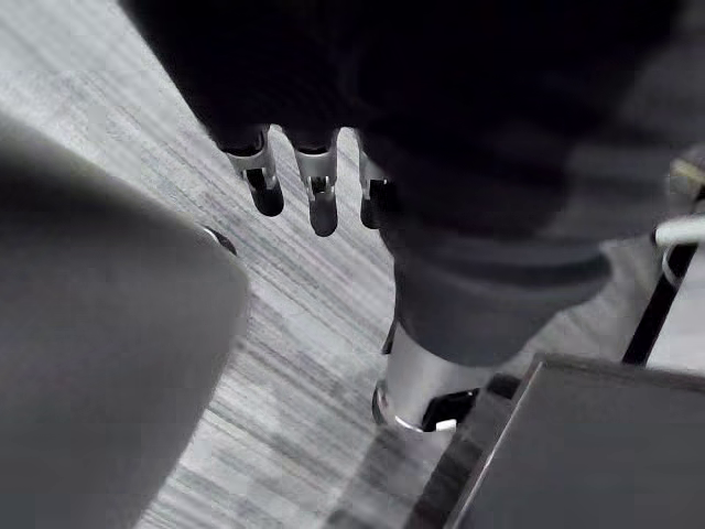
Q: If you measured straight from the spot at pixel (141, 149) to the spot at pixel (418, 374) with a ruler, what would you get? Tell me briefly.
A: 60.5 cm
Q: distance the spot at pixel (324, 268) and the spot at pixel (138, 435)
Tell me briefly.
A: It comes to 45.1 cm.
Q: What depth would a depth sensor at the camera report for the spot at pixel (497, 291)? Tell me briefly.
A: Approximately 6.7 cm.
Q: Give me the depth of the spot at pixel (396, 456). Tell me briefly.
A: About 64.3 cm.
